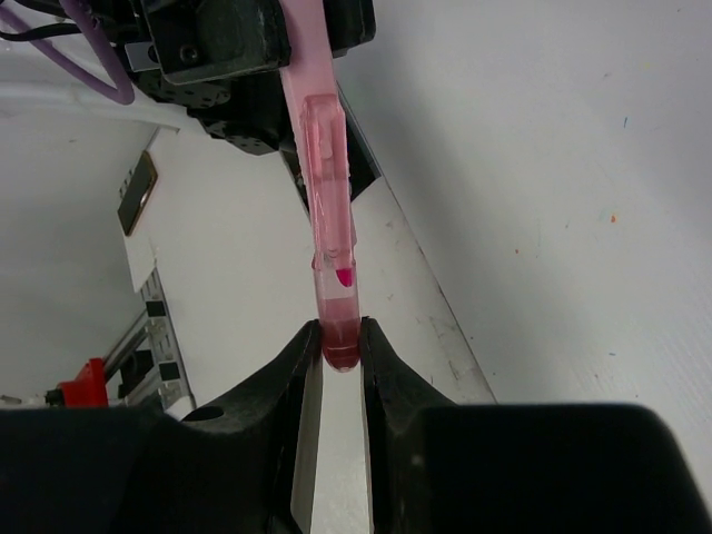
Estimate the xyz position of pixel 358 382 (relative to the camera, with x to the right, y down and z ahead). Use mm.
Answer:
(0, 114, 449)

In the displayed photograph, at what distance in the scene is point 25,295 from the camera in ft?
3.439

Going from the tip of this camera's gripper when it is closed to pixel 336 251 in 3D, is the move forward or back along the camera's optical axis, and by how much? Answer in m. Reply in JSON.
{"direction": "back", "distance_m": 0.021}

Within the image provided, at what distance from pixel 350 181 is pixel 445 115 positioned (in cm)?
11.9

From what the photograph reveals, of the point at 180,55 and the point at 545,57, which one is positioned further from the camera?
the point at 545,57

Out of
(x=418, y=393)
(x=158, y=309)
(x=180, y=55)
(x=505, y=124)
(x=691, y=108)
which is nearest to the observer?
(x=418, y=393)

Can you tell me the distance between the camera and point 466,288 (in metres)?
0.366

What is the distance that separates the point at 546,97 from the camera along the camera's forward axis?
0.321m

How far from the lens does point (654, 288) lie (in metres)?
0.276

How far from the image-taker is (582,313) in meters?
0.305

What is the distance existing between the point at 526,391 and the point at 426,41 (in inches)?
12.23

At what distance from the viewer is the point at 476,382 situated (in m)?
0.359

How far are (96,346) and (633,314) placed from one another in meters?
1.522

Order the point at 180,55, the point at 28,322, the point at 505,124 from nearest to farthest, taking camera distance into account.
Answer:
the point at 180,55 → the point at 505,124 → the point at 28,322

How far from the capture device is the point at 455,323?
0.371 metres

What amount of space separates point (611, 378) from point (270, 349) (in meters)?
0.380

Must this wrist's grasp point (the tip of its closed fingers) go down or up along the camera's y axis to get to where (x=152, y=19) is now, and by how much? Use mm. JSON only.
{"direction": "up", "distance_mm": 103}

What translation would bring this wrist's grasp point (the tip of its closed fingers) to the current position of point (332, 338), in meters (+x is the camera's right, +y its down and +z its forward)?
(-0.003, 0.002, -0.015)

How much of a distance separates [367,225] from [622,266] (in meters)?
0.228

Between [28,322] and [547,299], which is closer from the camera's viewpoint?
[547,299]

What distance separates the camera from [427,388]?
86 mm

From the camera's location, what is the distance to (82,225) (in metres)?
0.952

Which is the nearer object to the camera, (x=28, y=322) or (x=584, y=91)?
(x=584, y=91)

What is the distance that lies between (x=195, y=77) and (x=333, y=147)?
0.221 feet

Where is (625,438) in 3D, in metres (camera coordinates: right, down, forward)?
(0.020, 0.013, 0.033)

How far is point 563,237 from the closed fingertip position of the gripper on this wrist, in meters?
0.228

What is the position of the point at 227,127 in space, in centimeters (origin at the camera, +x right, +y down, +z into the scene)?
(-11.2, -12.2, 37.5)
